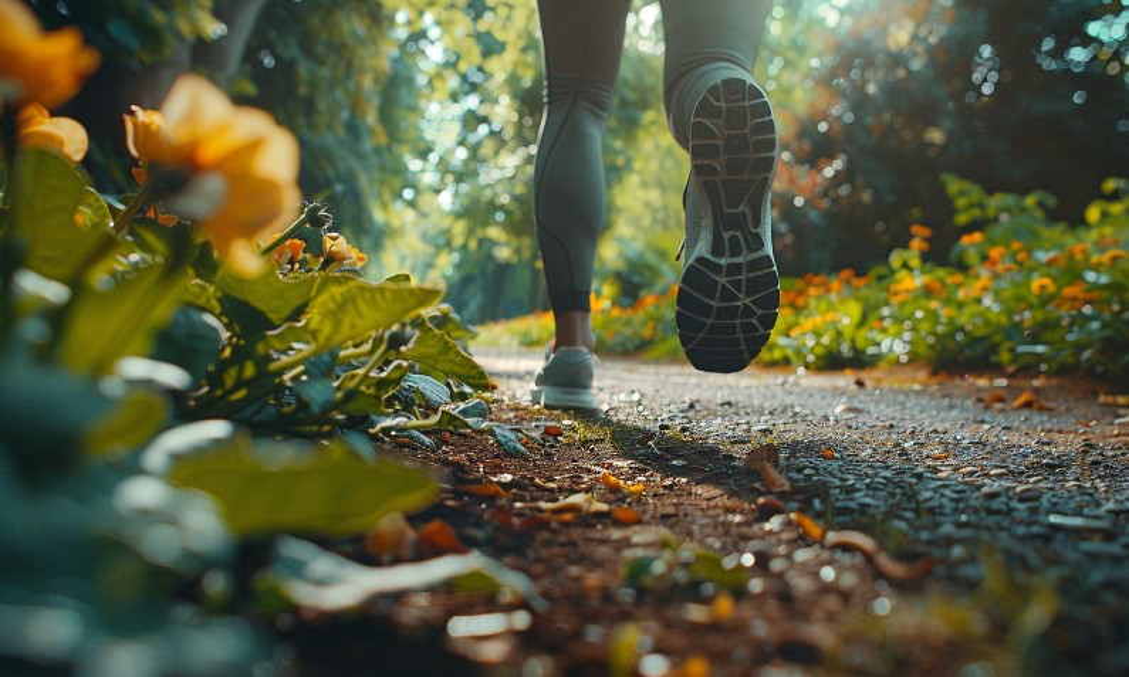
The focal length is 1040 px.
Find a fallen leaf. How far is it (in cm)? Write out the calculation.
Location: (879, 557)
Opposite edges: (824, 534), (925, 574)
Apparent size = √((925 − 824)² + (574 − 534)²) = 109 px
Real size ≈ 5.3 cm
Distance from the camera = focal length × real size / apparent size = 1040 × 5.3 / 109 = 50.6 cm
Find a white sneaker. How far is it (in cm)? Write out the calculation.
Location: (565, 379)
Opposite edges: (547, 408), (587, 348)
Apparent size = √((587 − 547)² + (408 − 348)²) = 72 px
Real size ≈ 8.7 cm
Distance from the camera = focal length × real size / apparent size = 1040 × 8.7 / 72 = 125.7 cm
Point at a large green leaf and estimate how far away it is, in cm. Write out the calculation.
Location: (287, 481)
Opposite edges: (145, 456), (432, 501)
Apparent size = √((432 − 145)² + (501 − 456)²) = 291 px
Real size ≈ 11.3 cm
Distance from the camera = focal length × real size / apparent size = 1040 × 11.3 / 291 = 40.4 cm
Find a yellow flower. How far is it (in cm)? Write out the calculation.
Location: (220, 166)
Opposite edges: (165, 100), (276, 232)
Apparent size = √((276 − 165)² + (232 − 100)²) = 172 px
Real size ≈ 7.2 cm
Distance from the camera = focal length × real size / apparent size = 1040 × 7.2 / 172 = 43.5 cm
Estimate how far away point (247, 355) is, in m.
0.609
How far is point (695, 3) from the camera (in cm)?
104.7
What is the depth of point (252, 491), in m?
0.397
